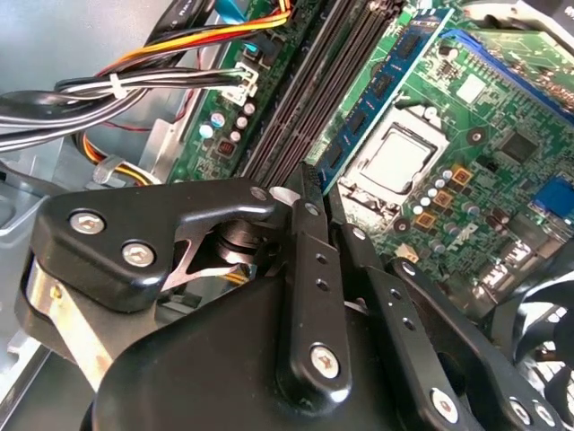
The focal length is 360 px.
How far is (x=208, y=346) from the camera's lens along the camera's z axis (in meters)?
0.066

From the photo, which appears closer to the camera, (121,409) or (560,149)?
(121,409)

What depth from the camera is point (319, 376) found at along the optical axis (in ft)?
0.205

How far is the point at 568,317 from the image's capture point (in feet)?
0.608

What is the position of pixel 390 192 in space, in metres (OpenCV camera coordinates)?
(0.068, -0.013, 0.230)

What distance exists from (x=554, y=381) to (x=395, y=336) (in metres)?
0.169

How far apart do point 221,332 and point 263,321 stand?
0.42 inches

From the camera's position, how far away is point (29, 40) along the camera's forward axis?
0.643 ft

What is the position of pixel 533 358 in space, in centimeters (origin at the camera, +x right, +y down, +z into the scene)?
(14.1, 8.3, 20.0)

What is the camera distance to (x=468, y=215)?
0.248 metres

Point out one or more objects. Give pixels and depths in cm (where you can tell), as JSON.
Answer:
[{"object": "socket", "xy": [395, 162], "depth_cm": 22.0}, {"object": "bundled cables", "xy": [116, 91]}, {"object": "blue stick", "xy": [377, 84], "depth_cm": 15.5}]

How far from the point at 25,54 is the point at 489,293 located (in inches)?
13.56

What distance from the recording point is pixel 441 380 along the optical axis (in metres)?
0.074

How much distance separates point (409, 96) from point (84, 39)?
18.8 cm

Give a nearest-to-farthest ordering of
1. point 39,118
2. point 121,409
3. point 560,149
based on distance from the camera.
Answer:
point 121,409 < point 39,118 < point 560,149

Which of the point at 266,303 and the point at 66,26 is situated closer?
the point at 266,303

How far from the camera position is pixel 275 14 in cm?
15.7

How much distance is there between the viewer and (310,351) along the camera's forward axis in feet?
0.219
